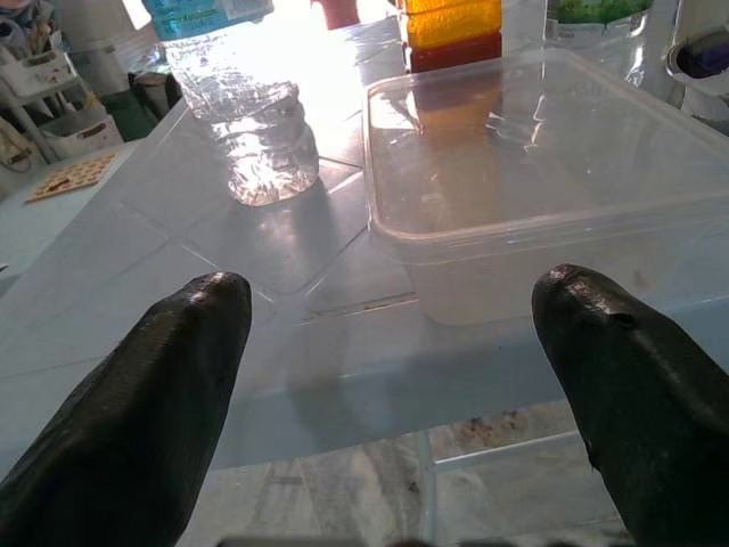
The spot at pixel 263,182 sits 26.9 cm from the camera.
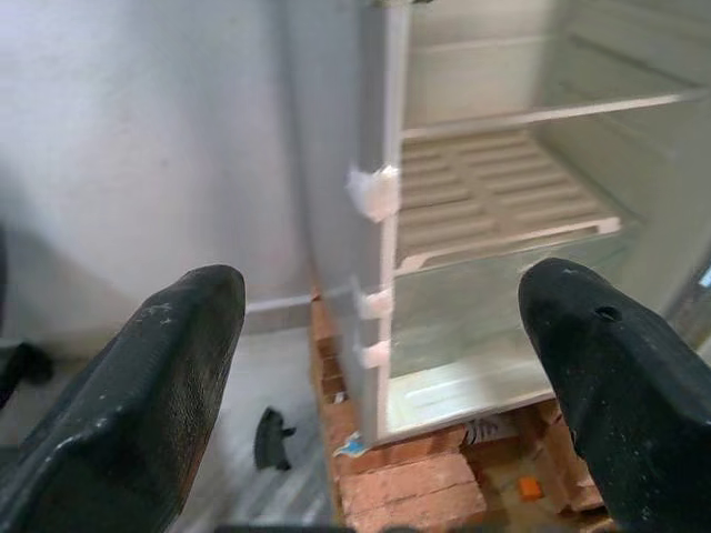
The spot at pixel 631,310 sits 7.2 cm from the camera.
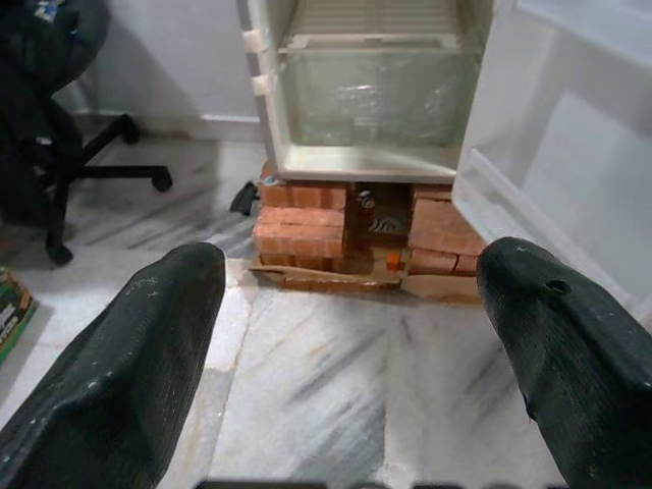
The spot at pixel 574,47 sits 45.8 cm from the camera.
